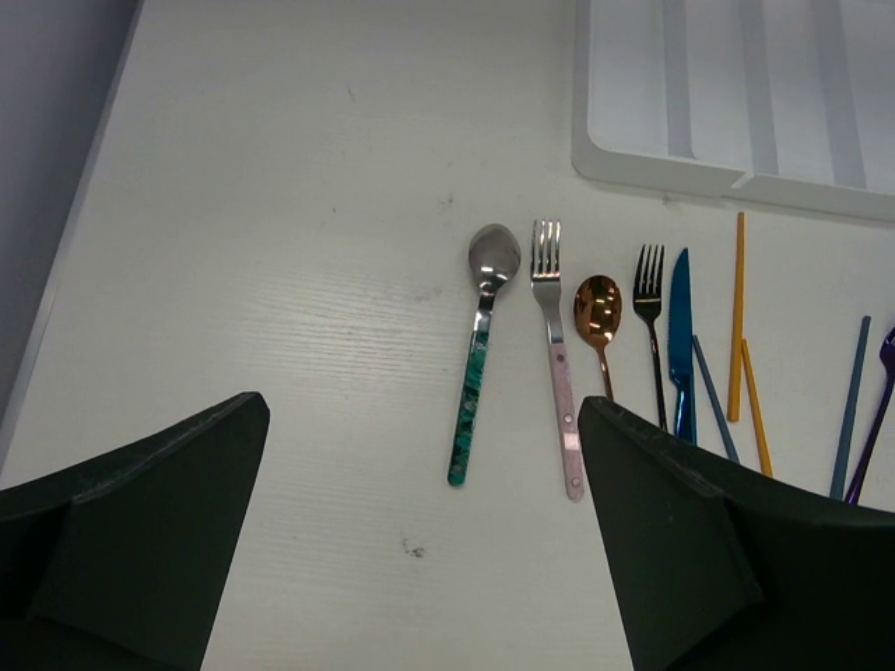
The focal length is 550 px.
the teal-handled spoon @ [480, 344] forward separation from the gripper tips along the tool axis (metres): 0.177
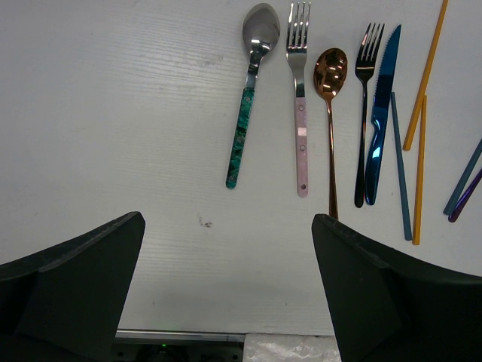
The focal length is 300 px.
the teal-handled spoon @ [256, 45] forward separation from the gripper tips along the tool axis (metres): 0.239
